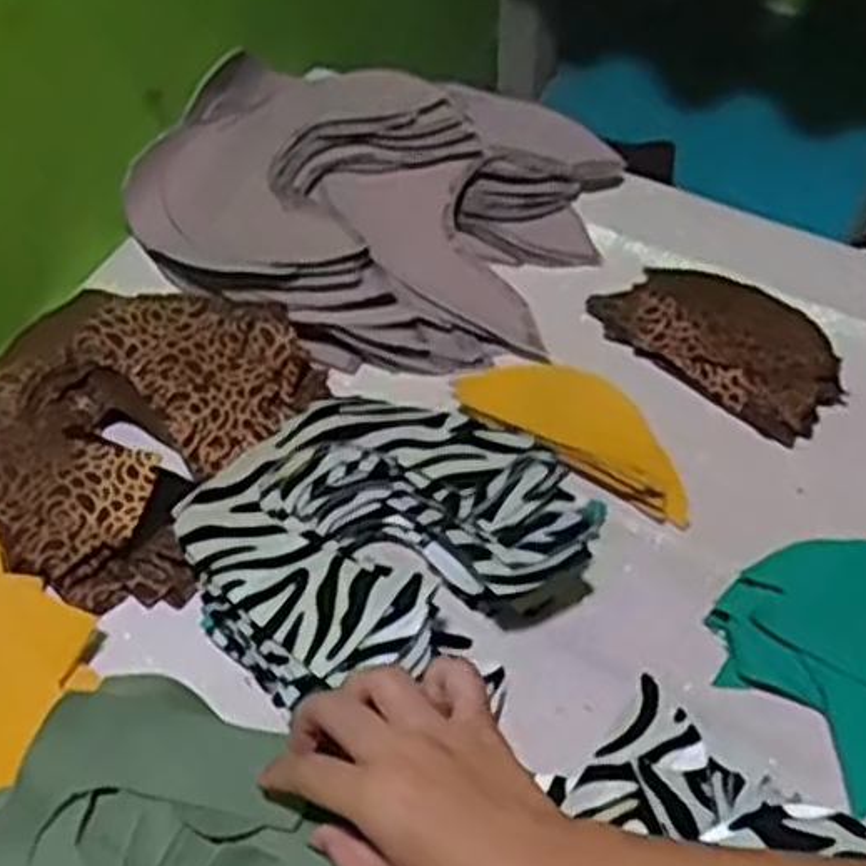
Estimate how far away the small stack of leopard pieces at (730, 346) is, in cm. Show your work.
Edge pixels: (589, 296), (812, 434)
Real size ≈ 14.8 cm
Size in pixels = √((812 − 589)² + (434 − 296)²) = 262 px
Focal length ≈ 1200 px
Depth = focal length × real size / size in pixels = 1200 × 14.8 / 262 = 67.8 cm
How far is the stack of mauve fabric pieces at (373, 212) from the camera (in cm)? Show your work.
Edge pixels: (150, 145), (597, 263)
Real size ≈ 27.7 cm
Size in pixels = √((597 − 150)² + (263 − 145)²) = 462 px
Depth = focal length × real size / size in pixels = 1200 × 27.7 / 462 = 71.9 cm
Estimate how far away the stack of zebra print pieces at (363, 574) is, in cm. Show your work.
Edge pixels: (205, 632), (548, 447)
Real size ≈ 18.8 cm
Size in pixels = √((548 − 205)² + (632 − 447)²) = 390 px
Depth = focal length × real size / size in pixels = 1200 × 18.8 / 390 = 57.8 cm
